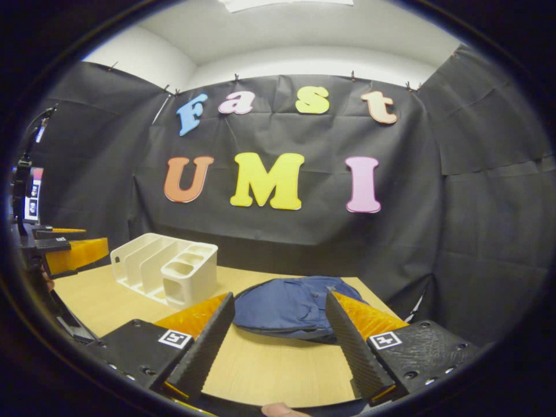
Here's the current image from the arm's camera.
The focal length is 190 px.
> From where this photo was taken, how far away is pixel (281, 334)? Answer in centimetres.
about 34.1 centimetres
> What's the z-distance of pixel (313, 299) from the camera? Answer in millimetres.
about 494 millimetres
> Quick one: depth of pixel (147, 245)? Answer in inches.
about 21.2 inches
